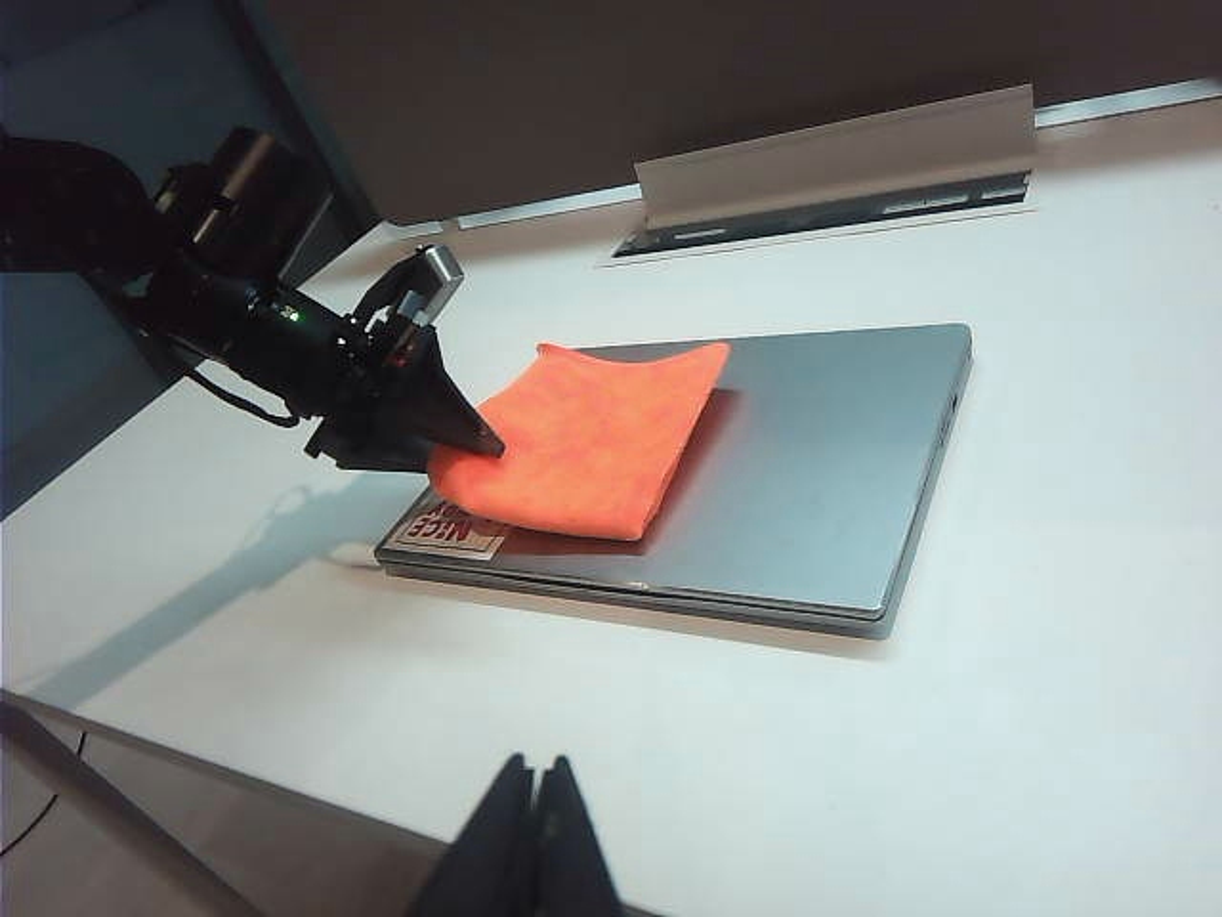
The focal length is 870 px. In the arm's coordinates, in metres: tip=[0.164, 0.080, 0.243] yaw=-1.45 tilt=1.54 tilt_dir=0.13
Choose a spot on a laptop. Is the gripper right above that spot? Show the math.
Laptop: pixel (821, 461)
Where the gripper would land: below the picture
Error right in the picture ~ 0.048 m
Error up in the picture ~ 0.333 m
Picture right, in the arm's axes = (cos(yaw), sin(yaw)) = (cos(-1.45), sin(-1.45)) = (0.121, -0.993)
Picture up, in the arm's axes = (-sin(yaw), cos(yaw)) = (0.993, 0.121)
Move = error right * picture right + error up * picture up = 0.048 * (0.121, -0.993) + 0.333 * (0.993, 0.121) = (0.336, -0.007) m
New position = tip + move = (0.164, 0.080) + (0.336, -0.007) = (0.500, 0.073) m
Distance to move = sqrt(0.336**2 + (-0.007)**2) = 0.336 m
Lined up (within 0.02 m)? 0.336 >= 0.02, so no
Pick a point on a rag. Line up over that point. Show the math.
Rag: pixel (594, 430)
Where the gripper would land: below the picture
Error right in the picture ~ -0.079 m
Error up in the picture ~ 0.398 m
Picture right, in the arm's axes = (cos(yaw), sin(yaw)) = (cos(-1.45), sin(-1.45)) = (0.121, -0.993)
Picture up, in the arm's axes = (-sin(yaw), cos(yaw)) = (0.993, 0.121)
Move = error right * picture right + error up * picture up = -0.079 * (0.121, -0.993) + 0.398 * (0.993, 0.121) = (0.386, 0.127) m
New position = tip + move = (0.164, 0.080) + (0.386, 0.127) = (0.550, 0.207) m
Distance to move = sqrt(0.386**2 + 0.127**2) = 0.406 m
Lined up before the move (within 0.02 m)? 0.406 >= 0.02, so no
